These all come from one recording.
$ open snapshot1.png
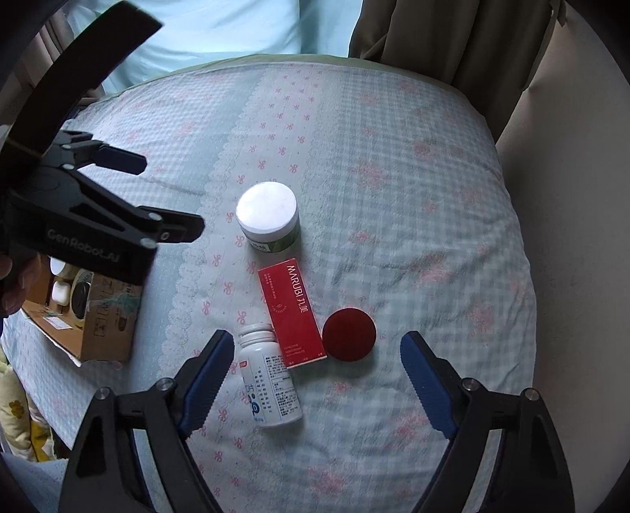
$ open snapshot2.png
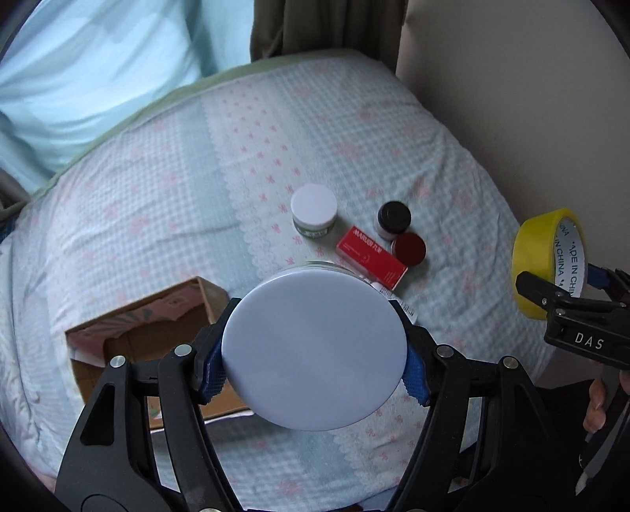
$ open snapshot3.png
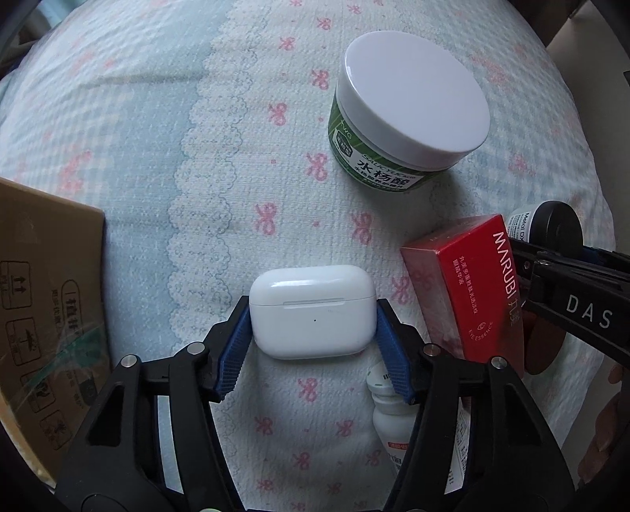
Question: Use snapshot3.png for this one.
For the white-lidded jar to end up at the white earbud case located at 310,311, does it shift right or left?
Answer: Left.

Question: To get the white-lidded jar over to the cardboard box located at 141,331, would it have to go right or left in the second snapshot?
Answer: Left.

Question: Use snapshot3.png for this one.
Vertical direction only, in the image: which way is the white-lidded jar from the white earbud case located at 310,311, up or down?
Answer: Up.

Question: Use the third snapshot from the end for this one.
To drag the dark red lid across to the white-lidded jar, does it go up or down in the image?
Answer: Up.

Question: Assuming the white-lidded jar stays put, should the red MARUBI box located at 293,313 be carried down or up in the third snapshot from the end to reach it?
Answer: Up.

